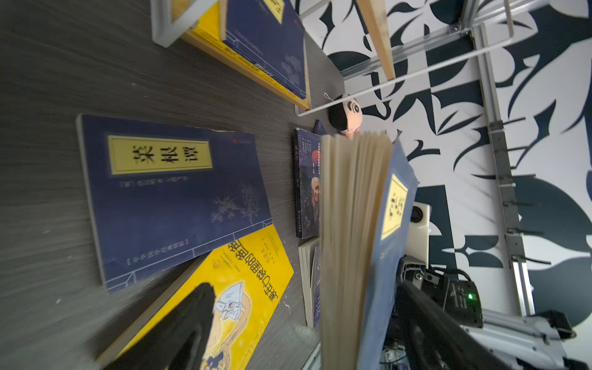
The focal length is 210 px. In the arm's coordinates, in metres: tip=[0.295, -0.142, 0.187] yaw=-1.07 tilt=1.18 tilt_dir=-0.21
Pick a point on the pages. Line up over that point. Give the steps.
Pages: pixel (352, 240)
Going straight down, the gripper lands at: (302, 296)
Gap right in the image ≈ 0.000 m
Gap up in the image ≈ 0.023 m
Image right, in the arm's axes = (cos(yaw), sin(yaw)) = (cos(-1.07), sin(-1.07)) = (0.480, -0.877)
Image up, in the arm's axes = (-sin(yaw), cos(yaw)) = (0.877, 0.480)
Move = gap right × image right + gap up × image up = 0.000 × (0.480, -0.877) + 0.023 × (0.877, 0.480) = (0.020, 0.011) m
New position = tip + move = (0.295, -0.142) + (0.020, 0.011) = (0.315, -0.131) m
Length of the move = √(0.020² + 0.011²) = 0.023 m
Lined up already (within 0.02 m)? 0.023 ≥ 0.02, so no
